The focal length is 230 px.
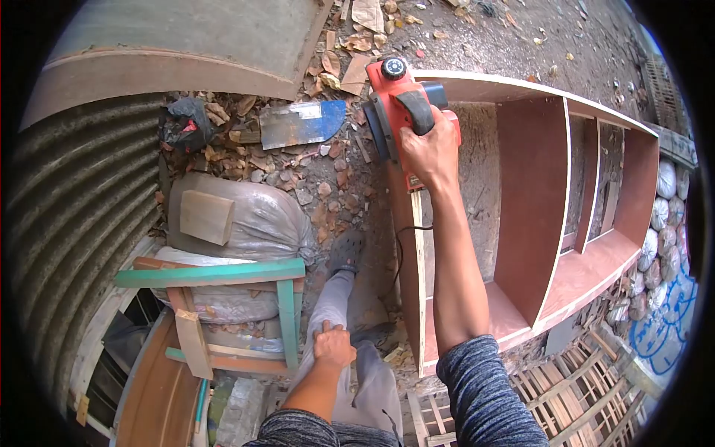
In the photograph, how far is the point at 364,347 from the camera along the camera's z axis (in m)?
1.04

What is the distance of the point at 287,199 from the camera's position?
0.78 metres

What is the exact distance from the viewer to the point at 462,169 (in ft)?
2.83

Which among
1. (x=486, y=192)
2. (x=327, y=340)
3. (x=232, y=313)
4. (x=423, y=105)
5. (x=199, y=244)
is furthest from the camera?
(x=486, y=192)

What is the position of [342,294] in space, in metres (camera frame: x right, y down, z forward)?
(-0.044, 0.244, 0.792)

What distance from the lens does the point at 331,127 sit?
0.77 meters

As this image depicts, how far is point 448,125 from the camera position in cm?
26.8

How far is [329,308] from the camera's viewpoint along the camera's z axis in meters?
0.67

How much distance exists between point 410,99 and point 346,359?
0.54 meters

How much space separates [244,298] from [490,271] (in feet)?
3.91

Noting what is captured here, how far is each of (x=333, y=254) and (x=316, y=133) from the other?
19.89 inches

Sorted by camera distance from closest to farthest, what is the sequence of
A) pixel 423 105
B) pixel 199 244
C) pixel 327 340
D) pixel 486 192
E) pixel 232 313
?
pixel 423 105 → pixel 327 340 → pixel 199 244 → pixel 232 313 → pixel 486 192

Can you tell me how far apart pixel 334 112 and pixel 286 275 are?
22.78 inches

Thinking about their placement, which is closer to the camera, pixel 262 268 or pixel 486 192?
pixel 262 268

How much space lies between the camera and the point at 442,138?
0.27 metres

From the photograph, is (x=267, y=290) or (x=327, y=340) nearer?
(x=327, y=340)

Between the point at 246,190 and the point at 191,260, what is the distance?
33.9 centimetres

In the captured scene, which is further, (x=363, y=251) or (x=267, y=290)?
(x=363, y=251)

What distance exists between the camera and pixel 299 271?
680 millimetres

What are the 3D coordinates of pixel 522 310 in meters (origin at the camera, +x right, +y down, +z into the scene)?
(0.747, 0.376, 0.770)

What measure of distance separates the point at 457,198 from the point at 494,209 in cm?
84.9

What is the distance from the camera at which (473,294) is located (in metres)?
0.28

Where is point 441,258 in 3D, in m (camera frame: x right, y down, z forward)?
(0.120, 0.045, 0.302)
